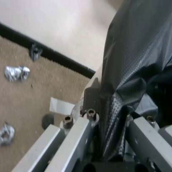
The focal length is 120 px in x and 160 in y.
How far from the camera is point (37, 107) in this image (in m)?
0.50

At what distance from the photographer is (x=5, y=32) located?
521 millimetres

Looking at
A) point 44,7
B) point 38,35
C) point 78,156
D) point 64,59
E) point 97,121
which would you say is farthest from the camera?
point 64,59

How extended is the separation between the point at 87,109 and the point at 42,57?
1.823 ft

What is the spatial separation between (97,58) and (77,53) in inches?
4.06

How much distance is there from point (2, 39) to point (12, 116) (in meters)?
0.28

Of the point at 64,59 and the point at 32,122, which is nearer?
the point at 32,122

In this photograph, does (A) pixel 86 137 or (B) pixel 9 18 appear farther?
(B) pixel 9 18

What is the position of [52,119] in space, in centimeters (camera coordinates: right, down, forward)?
(-14.8, 11.1, 51.7)

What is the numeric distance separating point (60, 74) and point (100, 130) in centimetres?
55.5

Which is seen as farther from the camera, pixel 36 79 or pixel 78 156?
pixel 36 79

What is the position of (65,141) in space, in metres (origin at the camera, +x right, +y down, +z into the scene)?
(-0.013, 0.027, 0.075)

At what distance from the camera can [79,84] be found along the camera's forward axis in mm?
668

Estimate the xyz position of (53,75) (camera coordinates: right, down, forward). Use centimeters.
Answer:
(-16.5, -4.1, 60.1)

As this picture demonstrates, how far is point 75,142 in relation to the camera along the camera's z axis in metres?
0.07

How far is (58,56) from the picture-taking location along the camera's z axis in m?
0.61

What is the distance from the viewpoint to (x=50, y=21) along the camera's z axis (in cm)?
48.2

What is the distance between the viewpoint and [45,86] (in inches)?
21.92

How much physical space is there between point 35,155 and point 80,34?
19.45 inches

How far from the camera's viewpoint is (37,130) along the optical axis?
470 mm

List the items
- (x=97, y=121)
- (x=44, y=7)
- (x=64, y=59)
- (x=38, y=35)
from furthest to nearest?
(x=64, y=59) → (x=38, y=35) → (x=44, y=7) → (x=97, y=121)

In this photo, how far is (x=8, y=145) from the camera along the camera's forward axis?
408 mm

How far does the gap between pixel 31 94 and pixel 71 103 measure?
18.8 cm
